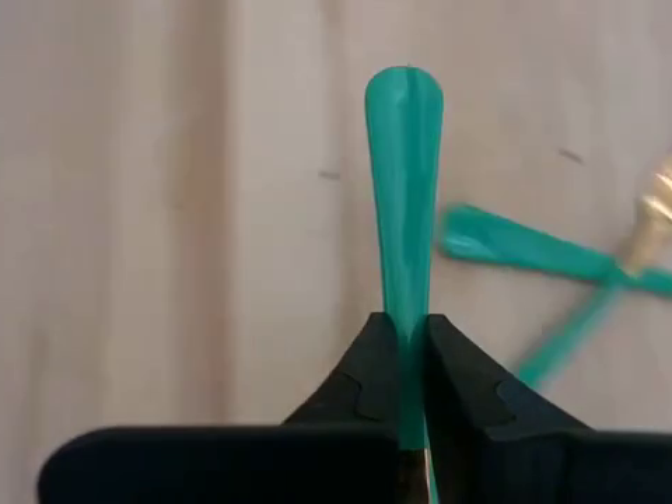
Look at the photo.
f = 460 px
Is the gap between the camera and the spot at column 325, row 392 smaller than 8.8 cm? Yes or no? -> Yes.
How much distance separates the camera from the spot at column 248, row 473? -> 3.6 cm.
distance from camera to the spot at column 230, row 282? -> 17.0 cm.
